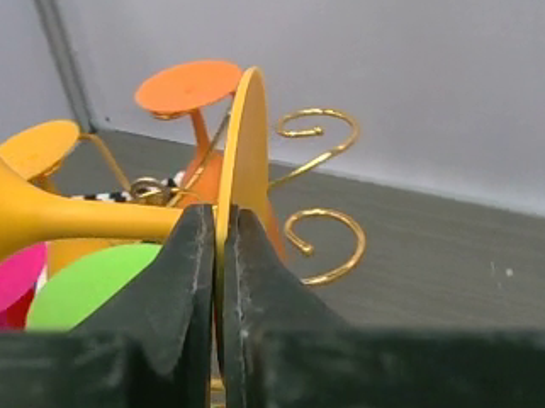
is point x=294, y=303 further away than 8 in from cam
Format: JSON -> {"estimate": false}
which of point x=362, y=342 and point x=308, y=96 does the camera see from farther away
Format: JSON -> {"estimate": "point x=308, y=96"}
From this vantage point, how far off is point x=123, y=116? Measure in inches. Format: JSON -> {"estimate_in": 44.8}
